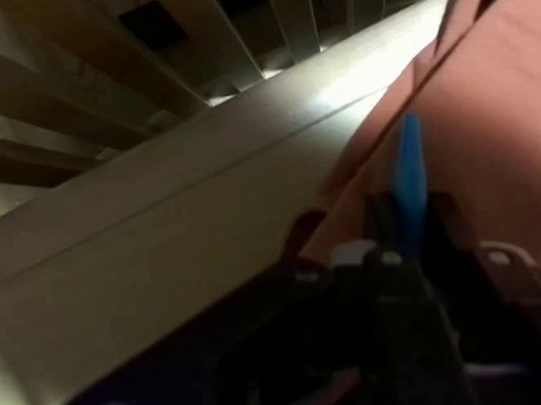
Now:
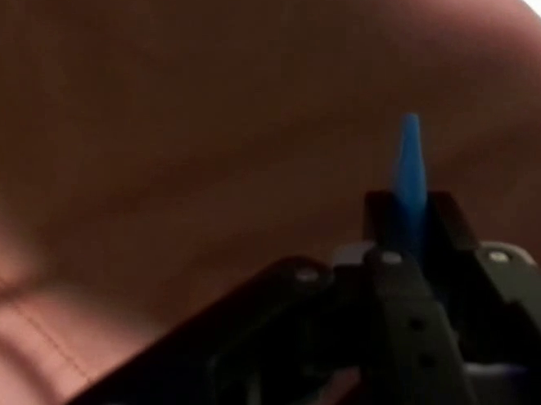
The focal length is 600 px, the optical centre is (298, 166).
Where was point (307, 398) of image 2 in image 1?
on the gripper
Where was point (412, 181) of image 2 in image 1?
on the gripper
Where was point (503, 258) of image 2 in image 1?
on the gripper
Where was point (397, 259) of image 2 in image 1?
on the gripper
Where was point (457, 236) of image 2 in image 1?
on the gripper
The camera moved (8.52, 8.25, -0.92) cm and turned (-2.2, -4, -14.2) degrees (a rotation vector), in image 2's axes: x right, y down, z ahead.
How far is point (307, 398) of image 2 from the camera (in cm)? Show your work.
Same point in image 1: it moves with the camera, so can't triangulate
Depth ≈ 12.0 cm
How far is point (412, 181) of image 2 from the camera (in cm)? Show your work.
Same point in image 1: it moves with the camera, so can't triangulate
Depth ≈ 15.5 cm
